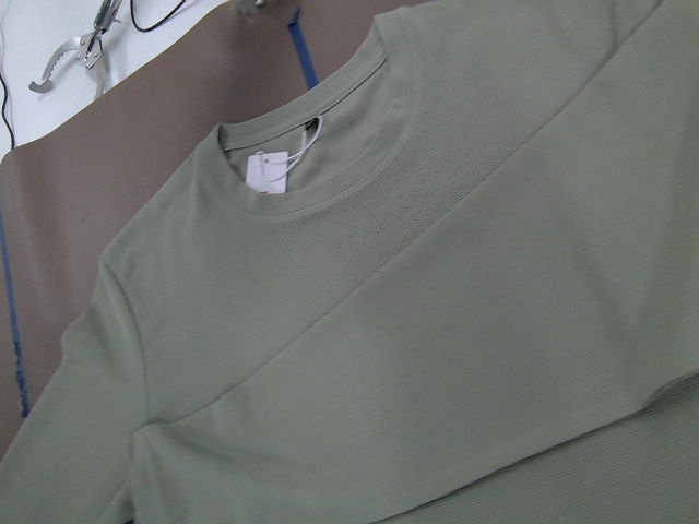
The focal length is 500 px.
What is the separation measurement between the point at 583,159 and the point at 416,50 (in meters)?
0.15

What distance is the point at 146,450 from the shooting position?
0.43 metres

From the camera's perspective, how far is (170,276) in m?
0.45

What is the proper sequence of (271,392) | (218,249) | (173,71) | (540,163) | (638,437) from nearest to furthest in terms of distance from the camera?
(638,437) → (540,163) → (271,392) → (218,249) → (173,71)

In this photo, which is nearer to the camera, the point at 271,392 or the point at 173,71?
the point at 271,392

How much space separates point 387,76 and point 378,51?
2.3cm

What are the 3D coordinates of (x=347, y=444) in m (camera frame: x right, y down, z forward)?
(-0.002, 0.133, 0.362)

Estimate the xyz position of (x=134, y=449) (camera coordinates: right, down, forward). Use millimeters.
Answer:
(-188, 165, 440)

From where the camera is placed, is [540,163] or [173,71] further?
[173,71]

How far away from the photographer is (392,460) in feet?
1.14

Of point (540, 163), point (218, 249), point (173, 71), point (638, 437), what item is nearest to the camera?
point (638, 437)

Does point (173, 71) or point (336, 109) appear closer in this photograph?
point (336, 109)

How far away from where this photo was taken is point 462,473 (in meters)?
0.33

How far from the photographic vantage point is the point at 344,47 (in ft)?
1.34

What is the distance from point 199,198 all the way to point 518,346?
0.966 ft

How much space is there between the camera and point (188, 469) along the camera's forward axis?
0.41 m

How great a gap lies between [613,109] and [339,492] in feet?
1.04

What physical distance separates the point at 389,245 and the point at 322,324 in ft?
0.26

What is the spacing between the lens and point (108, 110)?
20.19 inches

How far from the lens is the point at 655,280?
0.30 meters

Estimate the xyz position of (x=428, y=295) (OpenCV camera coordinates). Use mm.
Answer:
(54, 24, 352)

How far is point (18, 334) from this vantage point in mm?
527

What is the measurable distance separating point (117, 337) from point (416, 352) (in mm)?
288
